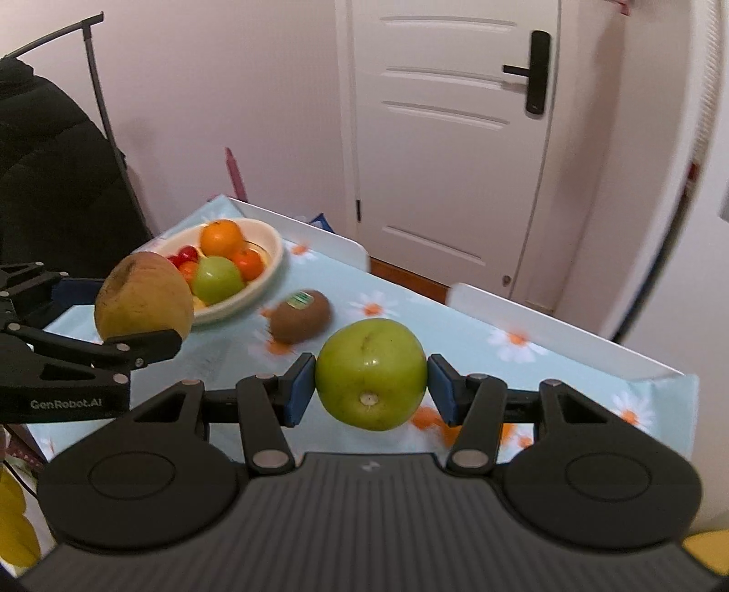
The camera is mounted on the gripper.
how wide the green apple at pixel (x=372, y=373) is? Measure in cm. No need to be exact. Return JSON. -> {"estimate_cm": 4}
how wide the kiwi at pixel (x=299, y=316) is? Measure in cm. No need to be exact. Return JSON. -> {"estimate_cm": 4}
Give me the longest visible dimension of the kiwi at pixel (x=299, y=316). Measure in cm. No need to be exact. Return JSON. -> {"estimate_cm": 7}
In this image, which is closer: the kiwi at pixel (x=299, y=316) or the green apple at pixel (x=372, y=373)? Return JSON. -> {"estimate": "green apple"}
